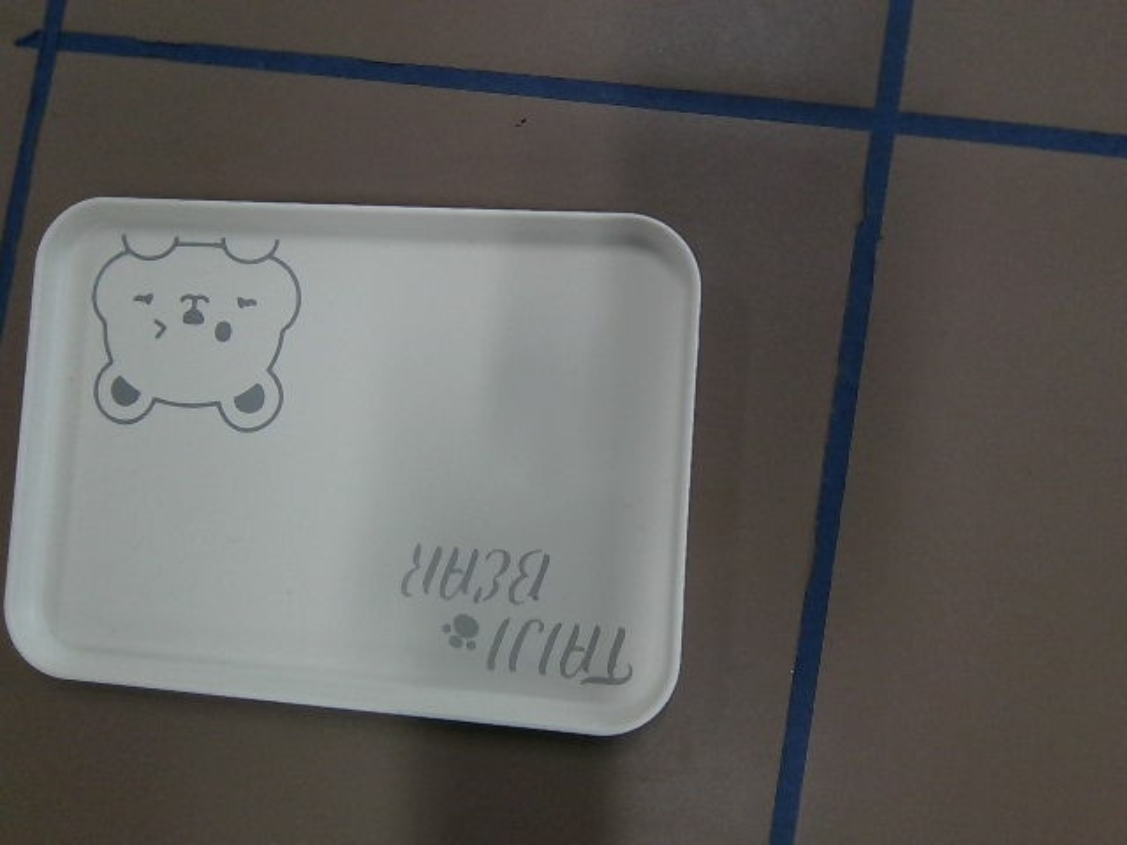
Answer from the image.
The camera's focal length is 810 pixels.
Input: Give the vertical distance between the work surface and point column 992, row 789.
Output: 0.0 inches.
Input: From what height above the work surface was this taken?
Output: 14.2 inches.
